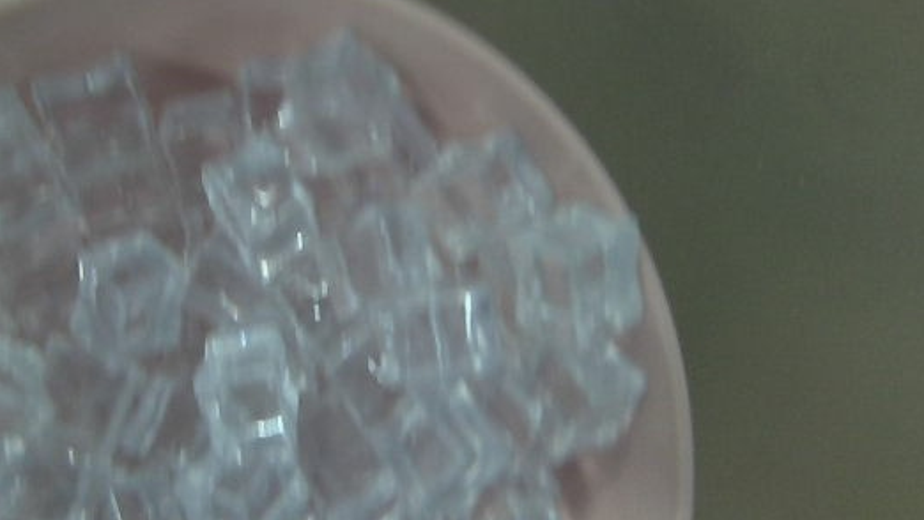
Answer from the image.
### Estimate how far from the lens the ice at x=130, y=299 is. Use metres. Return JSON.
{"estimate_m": 0.210}

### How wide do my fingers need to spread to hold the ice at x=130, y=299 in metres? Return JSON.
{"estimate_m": 0.025}

